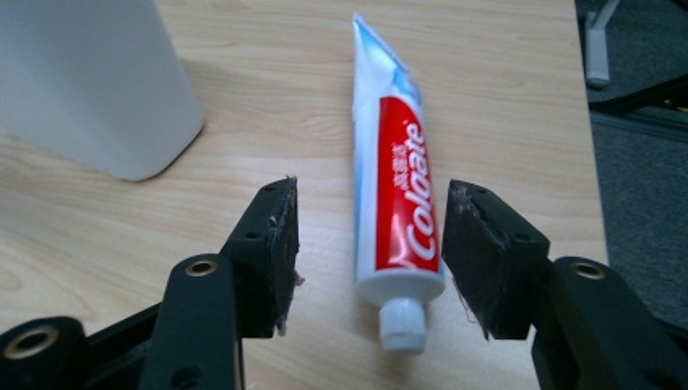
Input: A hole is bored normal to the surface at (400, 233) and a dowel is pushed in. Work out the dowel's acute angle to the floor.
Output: About 85°.
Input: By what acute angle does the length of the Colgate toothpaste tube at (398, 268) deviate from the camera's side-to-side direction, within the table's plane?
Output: About 90°.
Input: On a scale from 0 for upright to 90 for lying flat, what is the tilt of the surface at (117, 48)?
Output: About 4°.
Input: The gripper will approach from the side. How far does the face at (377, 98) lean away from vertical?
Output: About 62°.
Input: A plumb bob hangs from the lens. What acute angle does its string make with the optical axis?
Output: About 36°.
